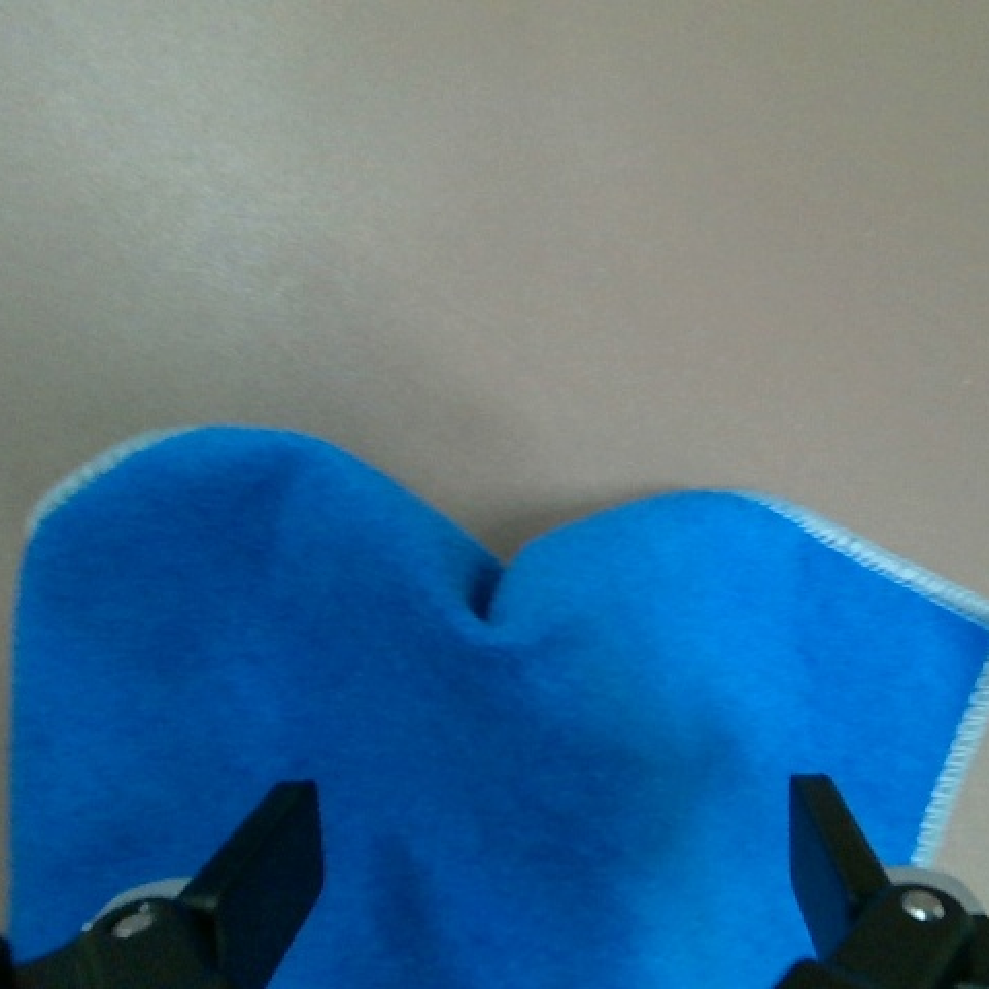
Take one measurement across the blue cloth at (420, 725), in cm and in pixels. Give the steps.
Actual size ≈ 21.9 cm
Edge pixels: (16, 679), (957, 786)
Size in pixels = sqrt((957 - 16)^2 + (786 - 679)^2) = 947 px
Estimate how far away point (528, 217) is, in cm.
21.3
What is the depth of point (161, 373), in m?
0.20
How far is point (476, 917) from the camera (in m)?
0.16
